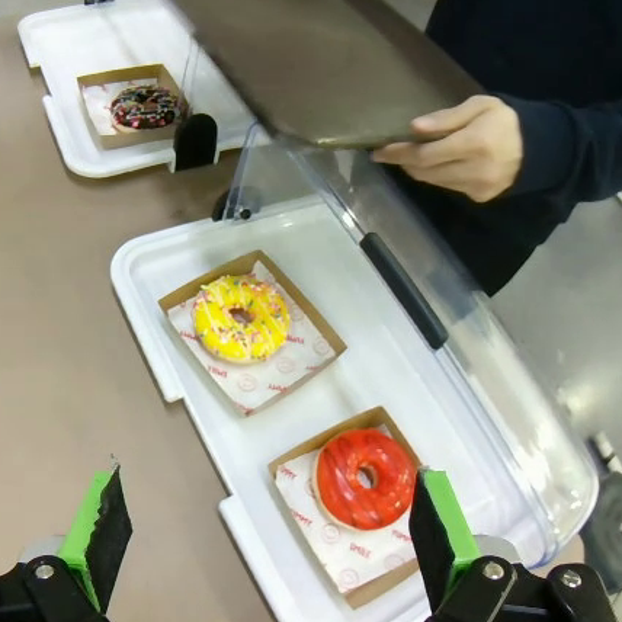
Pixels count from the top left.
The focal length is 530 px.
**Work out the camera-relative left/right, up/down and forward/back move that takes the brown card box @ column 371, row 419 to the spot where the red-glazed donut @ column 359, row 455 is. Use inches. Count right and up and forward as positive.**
(-0.6, -1.1, -1.1)

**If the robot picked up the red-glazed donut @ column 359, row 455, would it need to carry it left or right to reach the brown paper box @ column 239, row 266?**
left

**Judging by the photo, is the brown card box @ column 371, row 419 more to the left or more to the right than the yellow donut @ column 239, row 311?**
right

